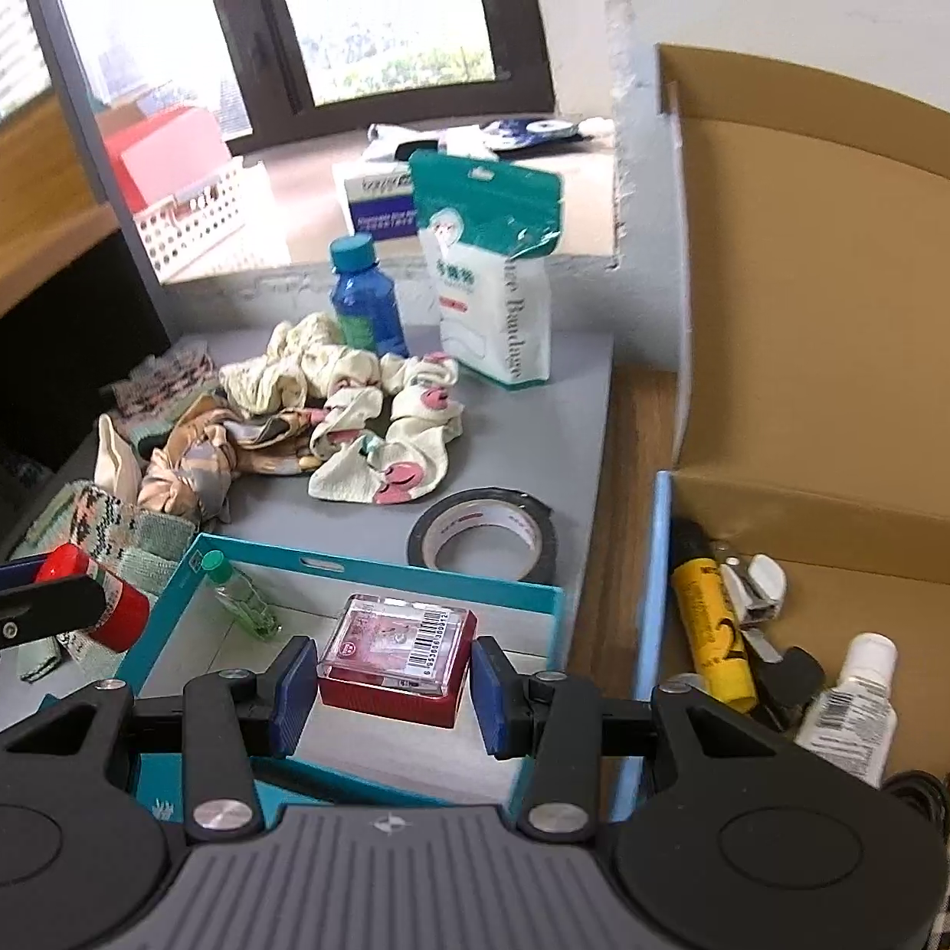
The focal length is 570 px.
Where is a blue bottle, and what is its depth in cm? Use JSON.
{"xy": [362, 299], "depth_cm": 35.6}
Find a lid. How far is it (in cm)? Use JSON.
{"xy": [873, 655], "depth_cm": 18.8}
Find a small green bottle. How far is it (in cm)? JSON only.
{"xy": [239, 596], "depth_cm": 23.8}
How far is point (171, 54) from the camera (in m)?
1.132
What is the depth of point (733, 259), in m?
0.249
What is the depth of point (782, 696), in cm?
19.3
